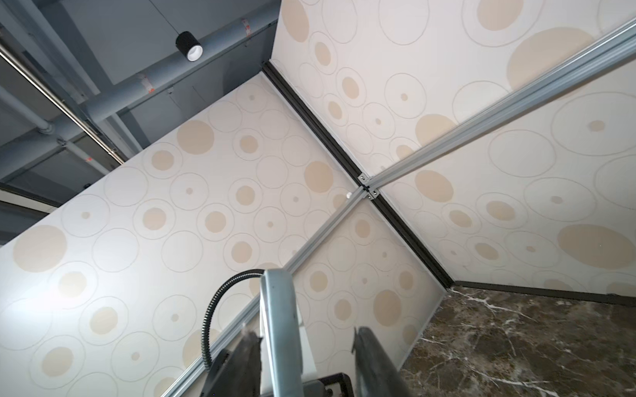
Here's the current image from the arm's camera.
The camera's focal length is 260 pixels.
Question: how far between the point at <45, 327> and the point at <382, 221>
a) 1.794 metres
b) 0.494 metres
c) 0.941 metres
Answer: c

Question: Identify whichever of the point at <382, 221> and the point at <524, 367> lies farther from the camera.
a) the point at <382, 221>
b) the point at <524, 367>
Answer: a

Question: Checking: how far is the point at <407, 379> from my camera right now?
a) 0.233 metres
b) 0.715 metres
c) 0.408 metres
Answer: b

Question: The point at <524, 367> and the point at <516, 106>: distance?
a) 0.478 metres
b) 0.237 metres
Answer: a

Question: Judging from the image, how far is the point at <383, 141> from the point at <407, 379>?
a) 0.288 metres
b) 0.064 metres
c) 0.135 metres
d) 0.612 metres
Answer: d

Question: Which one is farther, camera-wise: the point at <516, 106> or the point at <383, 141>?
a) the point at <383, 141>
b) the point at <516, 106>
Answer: a

